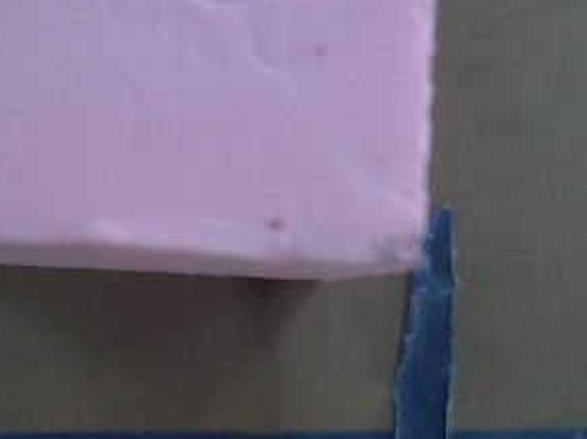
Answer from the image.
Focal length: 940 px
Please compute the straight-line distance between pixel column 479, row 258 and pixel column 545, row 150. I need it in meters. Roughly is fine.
around 0.02 meters
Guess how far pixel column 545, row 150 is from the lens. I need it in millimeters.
around 164 millimeters
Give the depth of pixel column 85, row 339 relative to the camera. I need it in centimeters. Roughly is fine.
around 15 centimeters
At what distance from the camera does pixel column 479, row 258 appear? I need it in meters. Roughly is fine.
around 0.16 meters
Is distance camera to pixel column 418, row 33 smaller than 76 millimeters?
no
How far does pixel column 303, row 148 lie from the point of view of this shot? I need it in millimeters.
around 97 millimeters
